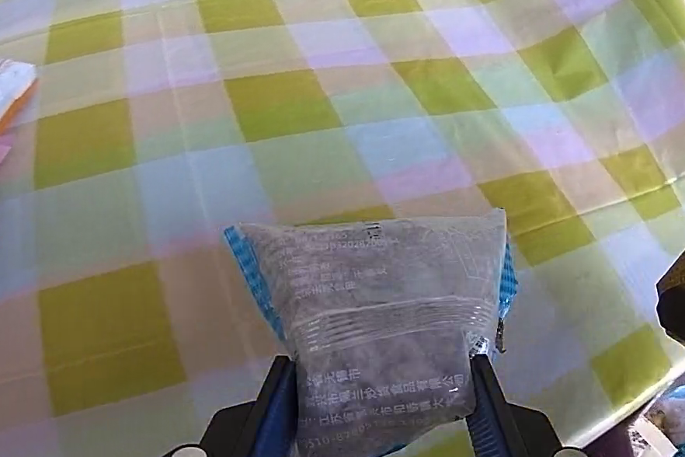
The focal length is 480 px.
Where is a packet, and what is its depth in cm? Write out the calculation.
Location: (382, 315)
Endpoints: (364, 222), (415, 438)
Size in the image = sqrt((415 - 364)^2 + (438 - 222)^2) = 222 px
True size: about 5.9 cm
Depth = focal length * true size / size in the image = 480 * 5.9 / 222 = 12.8 cm
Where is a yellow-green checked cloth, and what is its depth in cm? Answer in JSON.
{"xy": [274, 5], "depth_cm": 31.3}
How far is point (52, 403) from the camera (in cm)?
14.2
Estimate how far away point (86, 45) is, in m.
0.251
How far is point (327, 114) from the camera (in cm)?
26.2
